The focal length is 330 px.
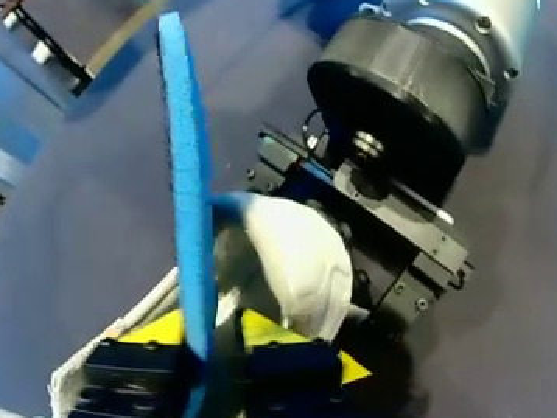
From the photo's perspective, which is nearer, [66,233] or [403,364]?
[403,364]

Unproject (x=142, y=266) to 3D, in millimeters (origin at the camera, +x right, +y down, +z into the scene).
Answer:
(-107, 47, 242)

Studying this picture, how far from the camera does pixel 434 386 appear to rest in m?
0.161

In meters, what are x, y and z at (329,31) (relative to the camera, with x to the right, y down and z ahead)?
(0.056, -0.170, 0.284)

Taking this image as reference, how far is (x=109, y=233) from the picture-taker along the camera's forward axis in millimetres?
262

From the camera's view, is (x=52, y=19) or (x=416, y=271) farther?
(x=52, y=19)

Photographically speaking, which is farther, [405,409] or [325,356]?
[405,409]

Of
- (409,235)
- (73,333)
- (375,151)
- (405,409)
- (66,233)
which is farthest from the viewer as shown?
(66,233)

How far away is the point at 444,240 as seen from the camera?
135mm

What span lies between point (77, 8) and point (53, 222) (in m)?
2.182

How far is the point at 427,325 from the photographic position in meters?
0.177

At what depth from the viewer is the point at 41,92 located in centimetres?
57.4

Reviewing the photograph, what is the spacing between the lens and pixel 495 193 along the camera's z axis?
19.2cm

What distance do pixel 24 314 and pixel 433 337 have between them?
0.369m

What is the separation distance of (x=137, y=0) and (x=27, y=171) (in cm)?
227.3

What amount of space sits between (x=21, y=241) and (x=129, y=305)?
19.6 centimetres

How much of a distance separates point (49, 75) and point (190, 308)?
80.1 cm

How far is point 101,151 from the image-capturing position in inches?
12.06

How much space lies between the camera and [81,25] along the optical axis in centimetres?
169.2

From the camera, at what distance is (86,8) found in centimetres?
164.8

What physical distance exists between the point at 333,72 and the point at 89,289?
262mm

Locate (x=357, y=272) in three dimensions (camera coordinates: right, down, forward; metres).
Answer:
(0.047, 0.037, 0.188)

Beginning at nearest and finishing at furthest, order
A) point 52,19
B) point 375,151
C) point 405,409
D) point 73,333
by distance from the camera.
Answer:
point 375,151, point 405,409, point 73,333, point 52,19
